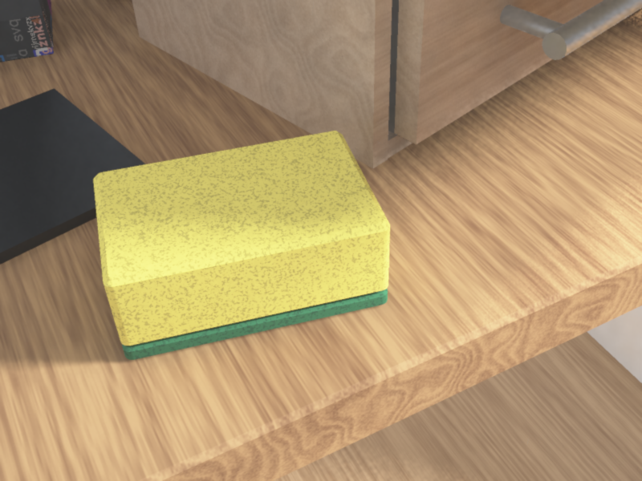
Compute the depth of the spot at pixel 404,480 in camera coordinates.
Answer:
113.7 cm
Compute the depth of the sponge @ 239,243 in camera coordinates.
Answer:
24.6 cm
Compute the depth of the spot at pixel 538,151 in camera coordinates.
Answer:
33.9 cm
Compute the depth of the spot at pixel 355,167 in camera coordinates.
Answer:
27.3 cm
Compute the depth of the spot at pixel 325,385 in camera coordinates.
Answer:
24.9 cm
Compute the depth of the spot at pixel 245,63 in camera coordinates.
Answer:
36.6 cm
